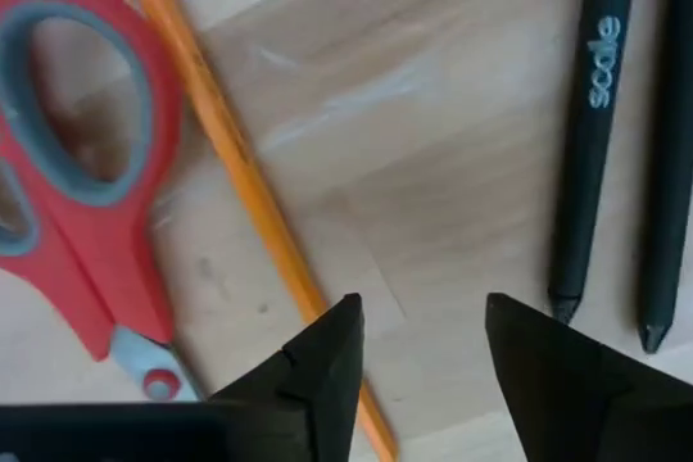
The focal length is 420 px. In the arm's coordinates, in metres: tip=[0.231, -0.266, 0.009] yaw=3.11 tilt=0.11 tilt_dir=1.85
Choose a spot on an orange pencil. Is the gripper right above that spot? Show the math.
Orange pencil: at (262, 207)
Where the gripper would land: (417, 287)
Gap right in the picture ≈ -0.040 m
Gap up in the picture ≈ 0.026 m
Picture right, in the arm's axes = (cos(yaw), sin(yaw)) = (cos(3.11), sin(3.11)) = (-1.000, 0.032)
Picture up, in the arm's axes = (-sin(yaw), cos(yaw)) = (-0.032, -1.000)
Move = gap right × picture right + gap up × picture up = -0.040 × (-1.000, 0.032) + 0.026 × (-0.032, -1.000) = (0.039, -0.027) m
Goal = tip + move = (0.231, -0.266) + (0.039, -0.027) = (0.270, -0.293) m
Distance to move = √(0.039² + (-0.027)²) = 0.047 m
Lined up (within 0.02 m)? 0.047 ≥ 0.02, so no
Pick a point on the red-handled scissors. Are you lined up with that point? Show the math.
Red-handled scissors: at (66, 193)
Where the gripper would land: (417, 287)
Gap right in the picture ≈ -0.080 m
Gap up in the picture ≈ 0.033 m
Picture right, in the arm's axes = (cos(yaw), sin(yaw)) = (cos(3.11), sin(3.11)) = (-1.000, 0.032)
Picture up, in the arm's axes = (-sin(yaw), cos(yaw)) = (-0.032, -1.000)
Move = gap right × picture right + gap up × picture up = -0.080 × (-1.000, 0.032) + 0.033 × (-0.032, -1.000) = (0.079, -0.036) m
Goal = tip + move = (0.231, -0.266) + (0.079, -0.036) = (0.310, -0.302) m
Distance to move = √(0.079² + (-0.036)²) = 0.087 m
Lined up (within 0.02 m)? 0.087 ≥ 0.02, so no
